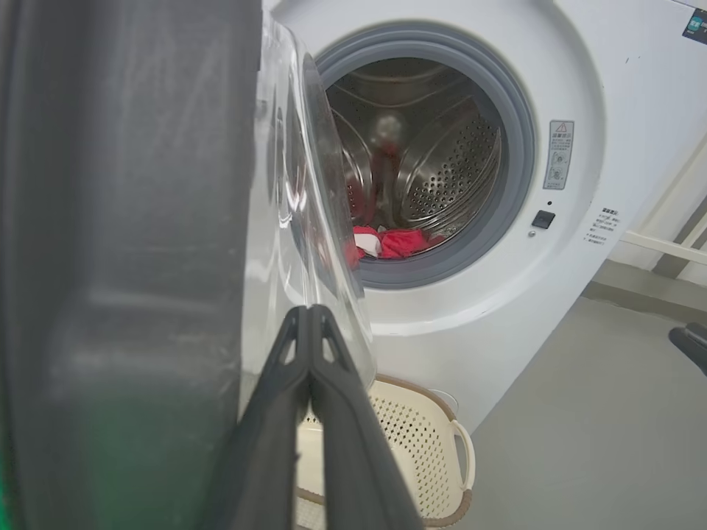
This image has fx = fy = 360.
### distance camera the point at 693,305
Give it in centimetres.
The camera is 144.1 cm from the point at 693,305.

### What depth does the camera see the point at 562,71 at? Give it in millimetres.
About 415 mm from the camera.

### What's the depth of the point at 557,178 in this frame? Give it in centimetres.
47.6 cm.

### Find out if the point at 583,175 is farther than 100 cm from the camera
No.

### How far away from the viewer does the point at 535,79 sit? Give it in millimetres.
I'd estimate 422 mm.

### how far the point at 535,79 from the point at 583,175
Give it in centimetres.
Roughly 13.2 cm.

